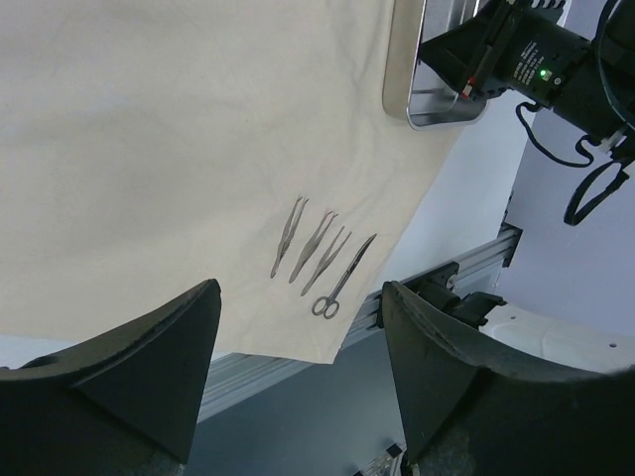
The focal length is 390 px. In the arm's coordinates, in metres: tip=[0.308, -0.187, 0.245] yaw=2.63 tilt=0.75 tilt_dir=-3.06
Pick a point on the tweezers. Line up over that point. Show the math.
Tweezers: pixel (324, 262)
Going straight down, the gripper lands at: (139, 154)
Gap right in the image ~ 0.193 m
Gap up in the image ~ -0.172 m
Image right, in the arm's axes = (cos(yaw), sin(yaw)) = (cos(2.63), sin(2.63)) = (-0.872, 0.490)
Image up, in the arm's axes = (-sin(yaw), cos(yaw)) = (-0.490, -0.872)
Move = gap right * image right + gap up * image up = 0.193 * (-0.872, 0.490) + (-0.172) * (-0.490, -0.872) = (-0.084, 0.245) m
Target = tip + move = (0.308, -0.187) + (-0.084, 0.245) = (0.224, 0.058) m
Length of the move = sqrt((-0.084)**2 + 0.245**2) = 0.259 m
Lined up to begin with (within 0.02 m)? 0.259 >= 0.02, so no
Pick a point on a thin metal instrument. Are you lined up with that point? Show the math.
Thin metal instrument: pixel (314, 242)
Going straight down, the gripper lands at: (139, 154)
Gap right in the image ~ 0.174 m
Gap up in the image ~ -0.136 m
Image right, in the arm's axes = (cos(yaw), sin(yaw)) = (cos(2.63), sin(2.63)) = (-0.872, 0.490)
Image up, in the arm's axes = (-sin(yaw), cos(yaw)) = (-0.490, -0.872)
Move = gap right * image right + gap up * image up = 0.174 * (-0.872, 0.490) + (-0.136) * (-0.490, -0.872) = (-0.085, 0.204) m
Target = tip + move = (0.308, -0.187) + (-0.085, 0.204) = (0.223, 0.017) m
Length of the move = sqrt((-0.085)**2 + 0.204**2) = 0.221 m
Lined up (within 0.02 m)? 0.221 >= 0.02, so no
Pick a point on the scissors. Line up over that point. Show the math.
Scissors: pixel (327, 306)
Going straight down, the gripper lands at: (139, 154)
Gap right in the image ~ 0.201 m
Gap up in the image ~ -0.247 m
Image right, in the arm's axes = (cos(yaw), sin(yaw)) = (cos(2.63), sin(2.63)) = (-0.872, 0.490)
Image up, in the arm's axes = (-sin(yaw), cos(yaw)) = (-0.490, -0.872)
Move = gap right * image right + gap up * image up = 0.201 * (-0.872, 0.490) + (-0.247) * (-0.490, -0.872) = (-0.054, 0.314) m
Target = tip + move = (0.308, -0.187) + (-0.054, 0.314) = (0.254, 0.127) m
Length of the move = sqrt((-0.054)**2 + 0.314**2) = 0.319 m
Lined up to begin with (within 0.02 m)? 0.319 >= 0.02, so no
